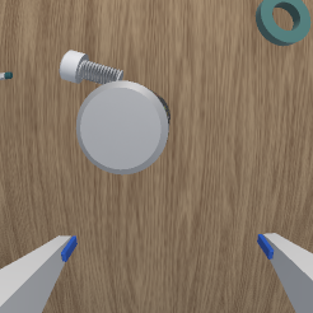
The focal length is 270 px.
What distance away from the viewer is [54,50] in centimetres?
26.9

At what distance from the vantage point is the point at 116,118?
0.145m

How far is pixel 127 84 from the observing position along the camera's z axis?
0.470 feet

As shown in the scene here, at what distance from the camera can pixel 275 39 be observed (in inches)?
9.48

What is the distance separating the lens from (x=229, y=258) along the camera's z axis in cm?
30.4

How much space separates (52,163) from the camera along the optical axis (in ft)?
0.962

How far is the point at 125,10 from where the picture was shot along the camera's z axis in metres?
0.257

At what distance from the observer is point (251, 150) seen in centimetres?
27.8

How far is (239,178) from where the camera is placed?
0.933ft
